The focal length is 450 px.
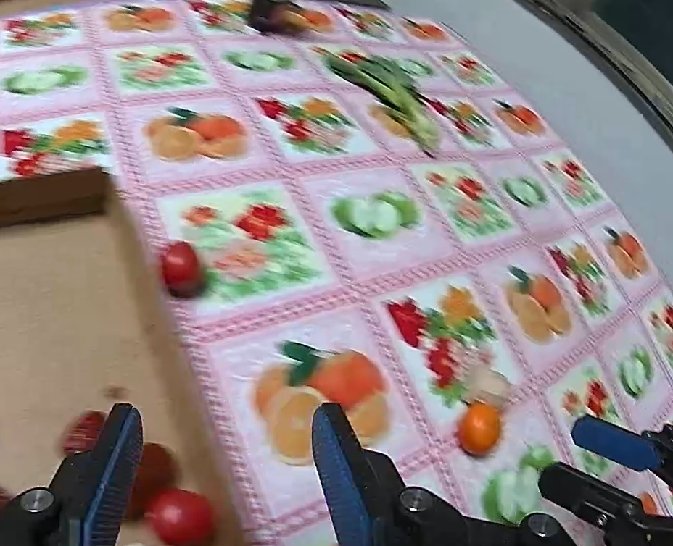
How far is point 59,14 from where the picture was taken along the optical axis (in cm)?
41.9

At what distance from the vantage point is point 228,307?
280 mm

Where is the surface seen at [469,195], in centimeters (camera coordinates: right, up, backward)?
(14.3, 8.1, -45.4)

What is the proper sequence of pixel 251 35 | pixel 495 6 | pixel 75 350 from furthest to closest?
pixel 495 6
pixel 251 35
pixel 75 350

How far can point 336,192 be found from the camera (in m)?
0.379

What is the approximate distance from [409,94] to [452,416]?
365mm

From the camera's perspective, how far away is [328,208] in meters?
0.364

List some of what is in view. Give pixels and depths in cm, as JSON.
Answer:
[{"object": "cardboard tray", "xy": [147, 274], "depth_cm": 23.3}]

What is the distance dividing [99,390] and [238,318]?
9.9 centimetres

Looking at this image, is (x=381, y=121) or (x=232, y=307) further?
(x=381, y=121)

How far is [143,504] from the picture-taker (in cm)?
17.7

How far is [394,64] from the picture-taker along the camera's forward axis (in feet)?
1.896

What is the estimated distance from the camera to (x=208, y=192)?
330mm

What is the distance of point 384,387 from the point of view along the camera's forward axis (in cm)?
29.0

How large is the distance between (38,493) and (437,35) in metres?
0.854

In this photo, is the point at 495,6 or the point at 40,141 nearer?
the point at 40,141

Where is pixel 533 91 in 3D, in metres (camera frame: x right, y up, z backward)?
(0.685, 0.592, -1.303)

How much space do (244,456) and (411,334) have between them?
150 mm
